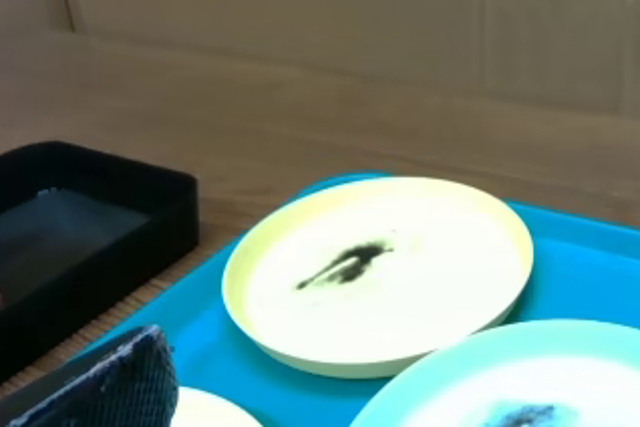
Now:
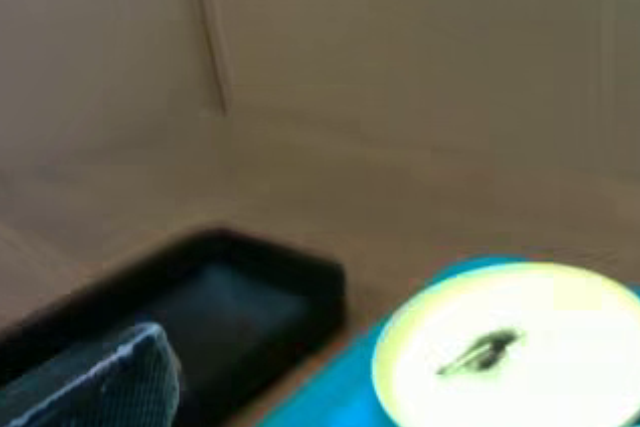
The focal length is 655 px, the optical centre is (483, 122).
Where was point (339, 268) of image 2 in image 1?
[191, 184]
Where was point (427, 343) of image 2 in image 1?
[286, 257]
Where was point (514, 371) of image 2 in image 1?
[378, 280]
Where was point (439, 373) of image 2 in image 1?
[299, 287]
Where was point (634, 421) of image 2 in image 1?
[500, 322]
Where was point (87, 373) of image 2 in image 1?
on the gripper
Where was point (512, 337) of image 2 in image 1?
[379, 250]
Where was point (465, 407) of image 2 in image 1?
[325, 317]
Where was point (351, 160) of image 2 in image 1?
[216, 81]
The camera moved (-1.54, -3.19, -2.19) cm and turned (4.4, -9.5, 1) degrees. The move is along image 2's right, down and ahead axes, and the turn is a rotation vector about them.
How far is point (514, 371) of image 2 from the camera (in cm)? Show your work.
In image 1: (378, 280)
Lens distortion: small
With the camera's turn undone = (378, 280) rotated by (-4.4, 9.5, -1) degrees = (490, 333)
Shift in y = 333 − 371 = -38 px
Pixels from centre = 333 − 122 = 211 px
Depth = (focal length × move down − pixels from centre × move ahead) ÷ shift = (655 × (-3.19) − 211 × (-2.19)) ÷ (-38) = (-2089.45 − (-462.09)) ÷ (-38) = -1627.36 ÷ (-38) = 42.8 cm
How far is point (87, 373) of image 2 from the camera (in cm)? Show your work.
In image 1: it moves with the camera, so can't triangulate
Depth ≈ 7.6 cm
